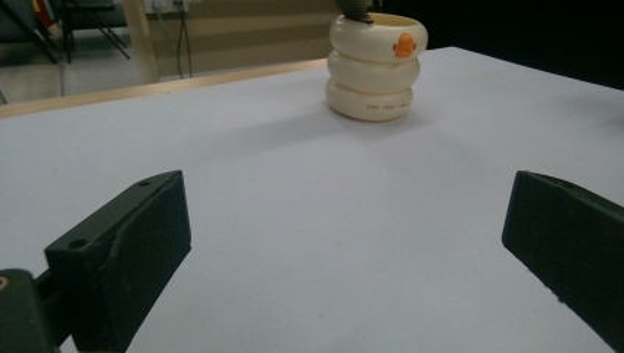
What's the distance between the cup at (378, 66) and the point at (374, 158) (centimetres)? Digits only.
9.6

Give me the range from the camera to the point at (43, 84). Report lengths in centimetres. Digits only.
224.5

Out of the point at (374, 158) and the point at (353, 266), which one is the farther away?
point at (374, 158)

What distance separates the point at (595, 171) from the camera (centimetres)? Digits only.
30.2

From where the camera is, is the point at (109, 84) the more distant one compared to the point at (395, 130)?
Yes.

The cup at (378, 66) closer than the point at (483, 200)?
No.

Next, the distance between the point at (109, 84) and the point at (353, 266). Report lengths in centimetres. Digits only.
266.8

